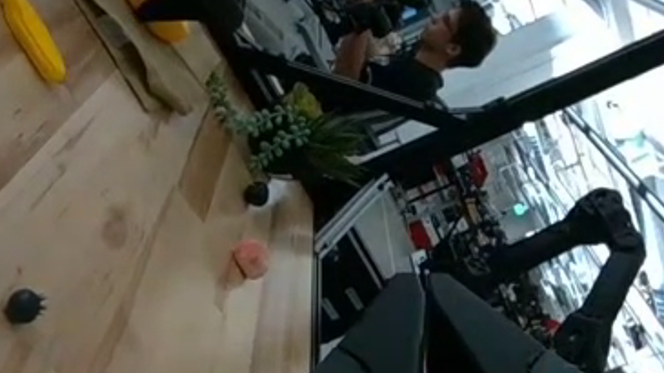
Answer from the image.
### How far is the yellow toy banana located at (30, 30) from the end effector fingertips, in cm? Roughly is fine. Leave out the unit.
34

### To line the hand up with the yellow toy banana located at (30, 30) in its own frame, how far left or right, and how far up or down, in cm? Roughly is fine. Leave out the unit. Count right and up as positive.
(-22, 3)

